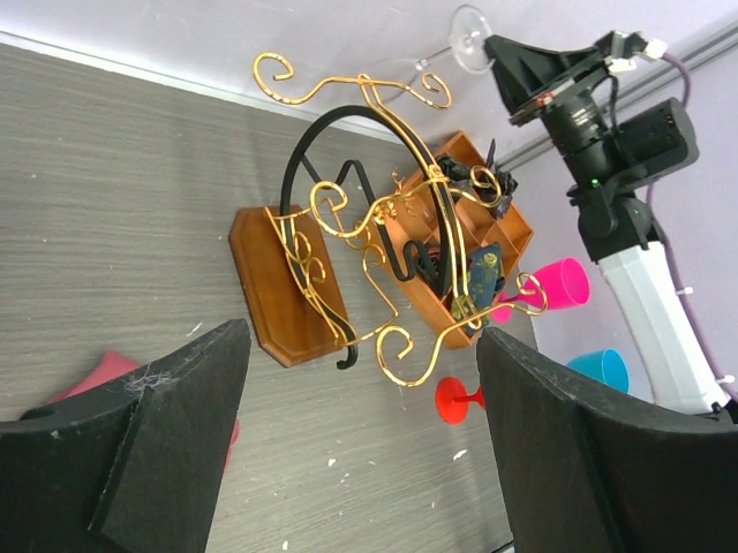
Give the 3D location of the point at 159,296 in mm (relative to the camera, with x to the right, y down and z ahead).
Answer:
(-238, 21, 512)

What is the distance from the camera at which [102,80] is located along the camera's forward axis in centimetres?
54.2

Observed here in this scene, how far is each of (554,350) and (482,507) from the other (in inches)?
14.64

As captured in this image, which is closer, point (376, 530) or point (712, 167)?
point (376, 530)

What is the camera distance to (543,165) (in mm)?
978

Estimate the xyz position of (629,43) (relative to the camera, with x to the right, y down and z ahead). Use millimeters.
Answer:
(288, -261, 495)

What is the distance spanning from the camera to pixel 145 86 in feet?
1.879

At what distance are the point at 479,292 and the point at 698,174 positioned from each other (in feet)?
1.375

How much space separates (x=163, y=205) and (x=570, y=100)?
0.480 m

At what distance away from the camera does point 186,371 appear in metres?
0.099

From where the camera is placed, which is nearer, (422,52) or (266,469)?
(266,469)

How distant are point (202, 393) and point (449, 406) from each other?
0.659 m

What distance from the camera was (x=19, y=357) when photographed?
0.421 metres

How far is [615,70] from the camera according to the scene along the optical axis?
49.9cm

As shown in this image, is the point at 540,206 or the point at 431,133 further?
the point at 540,206

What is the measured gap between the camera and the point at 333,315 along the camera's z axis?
563mm

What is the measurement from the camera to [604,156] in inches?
19.23

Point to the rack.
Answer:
[363, 336]
